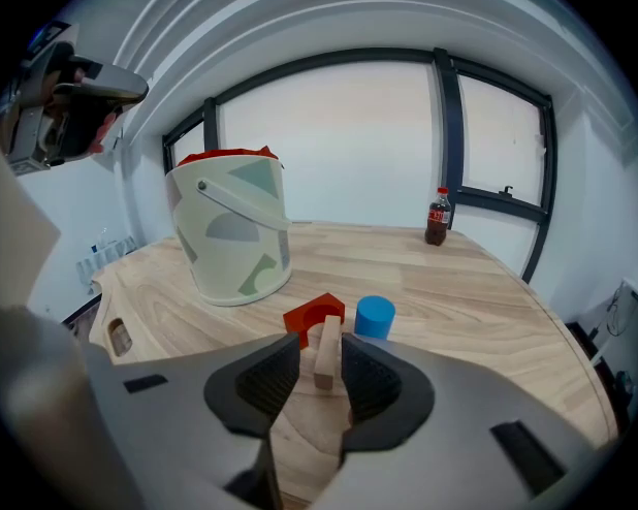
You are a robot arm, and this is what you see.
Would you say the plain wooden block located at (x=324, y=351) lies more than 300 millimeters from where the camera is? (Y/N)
N
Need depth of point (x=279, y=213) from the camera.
~216 millimeters
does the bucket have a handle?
yes, there's a pale handle across its side.
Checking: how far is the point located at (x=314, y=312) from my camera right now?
~166 millimeters
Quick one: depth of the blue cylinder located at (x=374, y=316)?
~106 millimeters
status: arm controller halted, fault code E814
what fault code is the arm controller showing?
the arm controller is showing fault code E814.
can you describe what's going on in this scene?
a gripper is reaching over a light wooden table with a few toy blocks between and just beyond its fingers. a pale bucket with a handle stands to the left and a bottle of dark soda is further back on the right. behind the table are white walls and a wide dark-framed window.
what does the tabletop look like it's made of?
light-coloured wood
